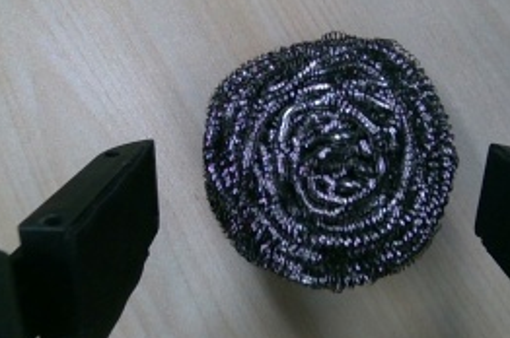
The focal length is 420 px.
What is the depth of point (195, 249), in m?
0.13
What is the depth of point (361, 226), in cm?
8.9
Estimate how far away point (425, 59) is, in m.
0.12
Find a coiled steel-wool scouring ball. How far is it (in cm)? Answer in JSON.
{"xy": [331, 154], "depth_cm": 8.8}
